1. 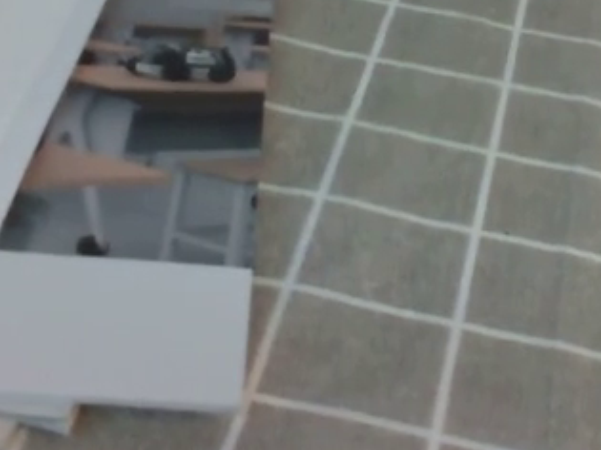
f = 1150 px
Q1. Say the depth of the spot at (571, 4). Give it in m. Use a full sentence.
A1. Seen from the camera, the spot at (571, 4) lies at a depth of 0.450 metres.

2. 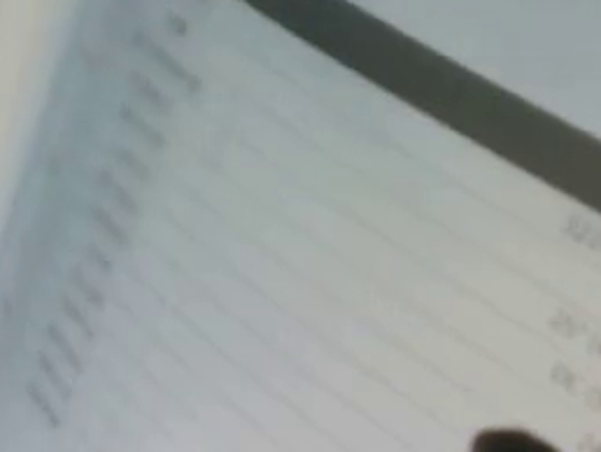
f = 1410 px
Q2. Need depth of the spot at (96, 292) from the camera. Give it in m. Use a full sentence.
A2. Relative to the camera, the spot at (96, 292) sits at a depth of 0.221 metres.

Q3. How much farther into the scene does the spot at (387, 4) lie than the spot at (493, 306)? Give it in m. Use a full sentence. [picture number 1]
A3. Relative to the camera, the spot at (387, 4) is deeper than the spot at (493, 306) by 0.112 metres.

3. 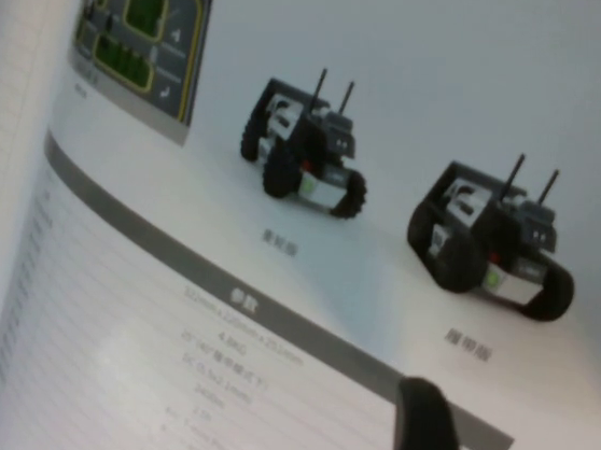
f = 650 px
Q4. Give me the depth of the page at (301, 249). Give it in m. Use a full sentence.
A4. The distance between the lens and the page at (301, 249) is 0.149 metres.

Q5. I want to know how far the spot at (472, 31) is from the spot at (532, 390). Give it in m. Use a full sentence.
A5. The direct distance between the spot at (472, 31) and the spot at (532, 390) works out to 0.071 metres.

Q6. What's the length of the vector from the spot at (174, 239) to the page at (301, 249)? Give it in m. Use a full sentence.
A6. The actual distance between the spot at (174, 239) and the page at (301, 249) is close to 0.037 metres.

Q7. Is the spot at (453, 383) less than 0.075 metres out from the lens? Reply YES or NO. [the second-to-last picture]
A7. NO

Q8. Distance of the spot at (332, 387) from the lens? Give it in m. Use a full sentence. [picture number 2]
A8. Looking through the camera, the spot at (332, 387) is about 0.186 metres away.

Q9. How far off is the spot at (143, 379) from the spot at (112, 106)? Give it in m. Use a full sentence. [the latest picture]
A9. From the spot at (112, 106) to the spot at (143, 379) it is 0.075 metres.

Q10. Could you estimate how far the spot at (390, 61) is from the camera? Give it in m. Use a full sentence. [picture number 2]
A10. Looking through the camera, the spot at (390, 61) is about 0.177 metres away.

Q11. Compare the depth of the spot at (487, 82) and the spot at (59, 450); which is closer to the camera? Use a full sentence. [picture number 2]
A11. Between the spot at (487, 82) and the spot at (59, 450), the one more in the foreground is the spot at (487, 82).

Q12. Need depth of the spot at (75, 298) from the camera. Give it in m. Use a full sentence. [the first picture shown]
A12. The distance between the lens and the spot at (75, 298) is 0.306 metres.

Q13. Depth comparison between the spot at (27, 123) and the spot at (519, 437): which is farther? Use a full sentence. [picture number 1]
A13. Between the spot at (27, 123) and the spot at (519, 437), the one lying at greater depth is the spot at (27, 123).

